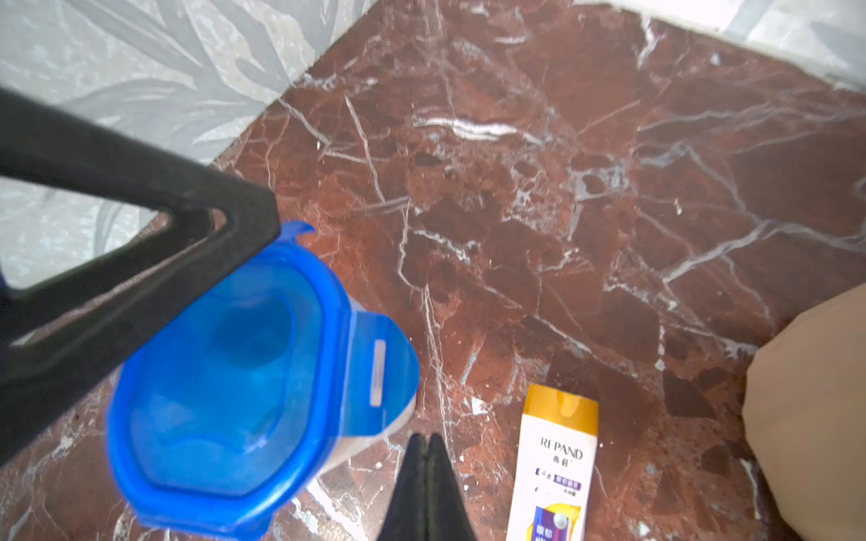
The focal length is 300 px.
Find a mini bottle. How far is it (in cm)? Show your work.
Position in the image: (555, 459)
Edge pixels: (517, 462), (592, 471)
Apparent span = √((592 − 517)² + (471 − 462)²) = 76 px
True span ≈ 4.1 cm
Distance from the camera = focal length × true span ÷ apparent span = 300 × 4.1 ÷ 76 = 16.2 cm
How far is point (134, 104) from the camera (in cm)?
32.6
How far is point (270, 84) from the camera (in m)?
0.407
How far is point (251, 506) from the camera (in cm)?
8.6
